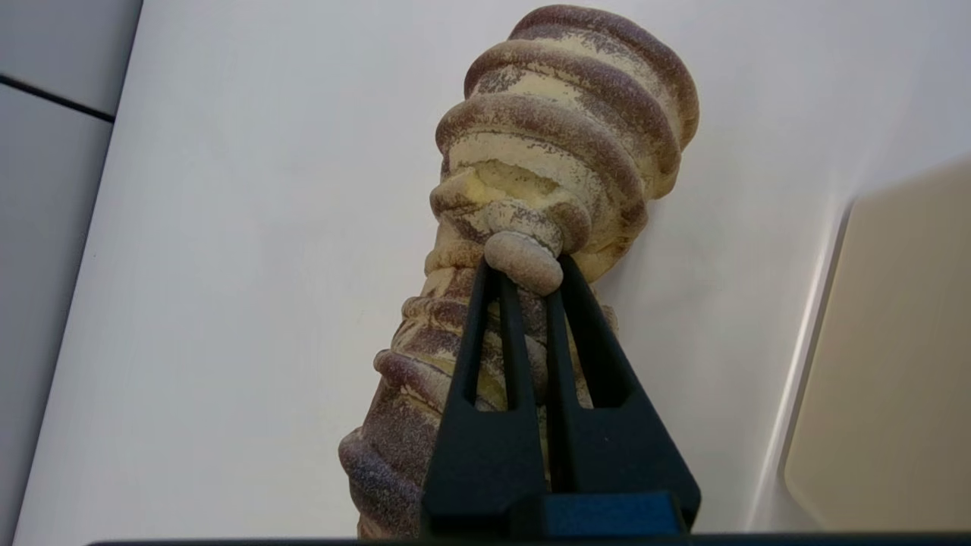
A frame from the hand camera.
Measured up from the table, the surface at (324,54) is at 0.0 centimetres.
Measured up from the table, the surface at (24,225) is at 2.1 centimetres.
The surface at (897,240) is 2.1 centimetres above the table.
